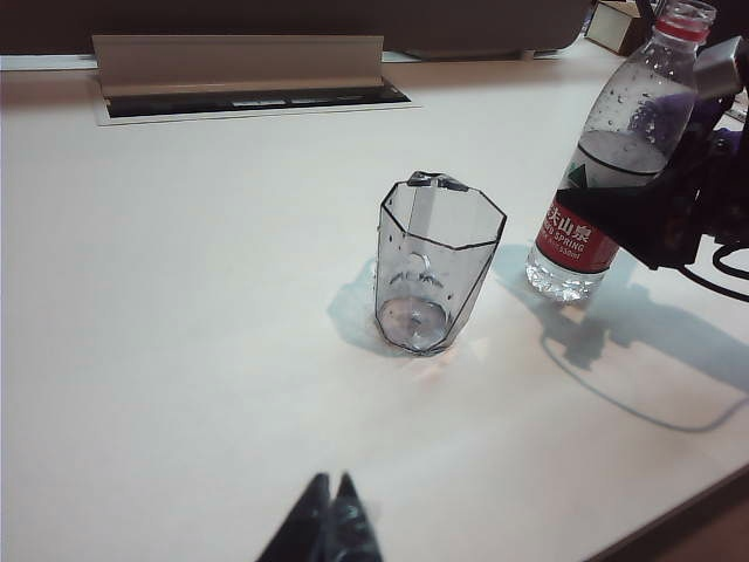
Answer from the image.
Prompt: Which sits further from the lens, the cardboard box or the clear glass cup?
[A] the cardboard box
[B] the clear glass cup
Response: [A] the cardboard box

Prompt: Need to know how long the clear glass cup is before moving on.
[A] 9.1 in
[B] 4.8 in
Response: [B] 4.8 in

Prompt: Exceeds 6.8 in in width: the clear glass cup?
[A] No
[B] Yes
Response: [A] No

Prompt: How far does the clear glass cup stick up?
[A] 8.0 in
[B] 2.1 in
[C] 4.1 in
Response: [C] 4.1 in

